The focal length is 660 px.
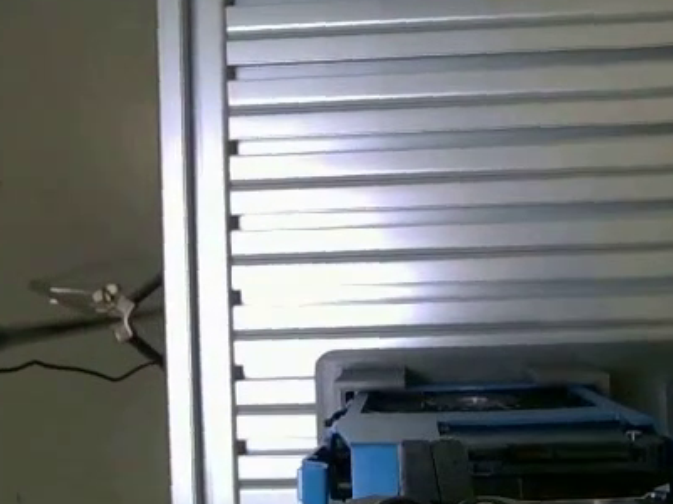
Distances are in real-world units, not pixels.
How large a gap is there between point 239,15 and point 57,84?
1096mm

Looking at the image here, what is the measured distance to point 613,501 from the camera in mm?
177

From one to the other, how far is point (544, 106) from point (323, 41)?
0.399 feet

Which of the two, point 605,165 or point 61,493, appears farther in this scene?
point 61,493

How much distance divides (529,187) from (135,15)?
115.4 centimetres

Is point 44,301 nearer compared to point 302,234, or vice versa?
point 302,234

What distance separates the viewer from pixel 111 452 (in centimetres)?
127.3

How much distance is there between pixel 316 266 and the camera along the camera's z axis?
0.351 meters

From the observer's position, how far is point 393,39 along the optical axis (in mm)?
351

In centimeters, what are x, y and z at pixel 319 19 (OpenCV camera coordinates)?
(-0.8, -12.4, 35.7)

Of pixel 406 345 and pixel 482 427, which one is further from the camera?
pixel 406 345

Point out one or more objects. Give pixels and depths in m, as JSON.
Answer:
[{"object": "holder", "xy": [514, 365], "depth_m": 0.334}]

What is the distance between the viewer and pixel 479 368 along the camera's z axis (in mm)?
336

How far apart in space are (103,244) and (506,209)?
1.090 metres

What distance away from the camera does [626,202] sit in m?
0.332

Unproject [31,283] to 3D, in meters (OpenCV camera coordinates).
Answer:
(-0.592, 0.061, 1.316)

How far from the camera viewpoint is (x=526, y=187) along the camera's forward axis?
339 millimetres

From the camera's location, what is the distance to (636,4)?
0.335 meters
